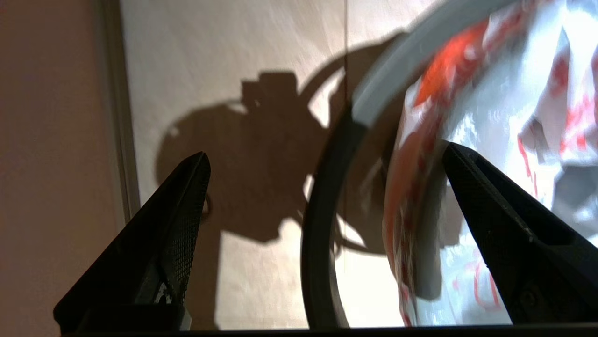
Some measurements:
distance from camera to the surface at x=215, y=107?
44.0 cm.
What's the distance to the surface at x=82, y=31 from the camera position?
40.1 cm.
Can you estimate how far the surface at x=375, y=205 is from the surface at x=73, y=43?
45.1 cm.
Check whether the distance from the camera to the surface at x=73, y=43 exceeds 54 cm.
Nope.
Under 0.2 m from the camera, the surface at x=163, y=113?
Nope.
